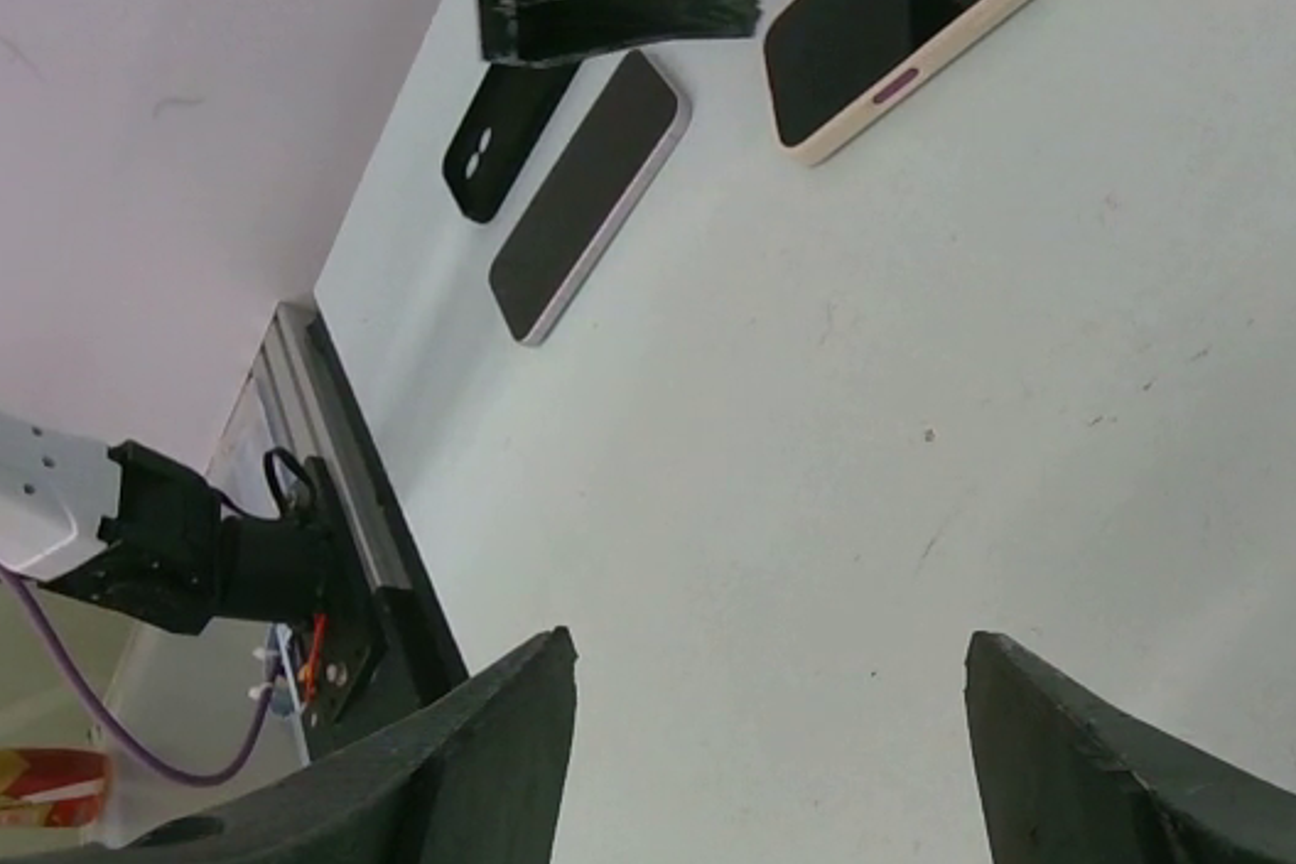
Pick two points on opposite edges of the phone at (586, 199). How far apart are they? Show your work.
True span ≈ 14.5 cm
Edges: (506, 321), (665, 79)
Apparent span = √((665 − 506)² + (321 − 79)²) = 290 px
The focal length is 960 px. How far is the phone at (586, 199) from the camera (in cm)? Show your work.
Distance from the camera = focal length × true span ÷ apparent span = 960 × 14.5 ÷ 290 = 48.0 cm
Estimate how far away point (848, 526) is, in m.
0.327
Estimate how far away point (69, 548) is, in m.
0.476
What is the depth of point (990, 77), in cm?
31.9
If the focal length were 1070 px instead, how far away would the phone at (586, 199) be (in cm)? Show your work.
Distance from the camera = focal length × true span ÷ apparent span = 1070 × 14.5 ÷ 290 = 53.5 cm
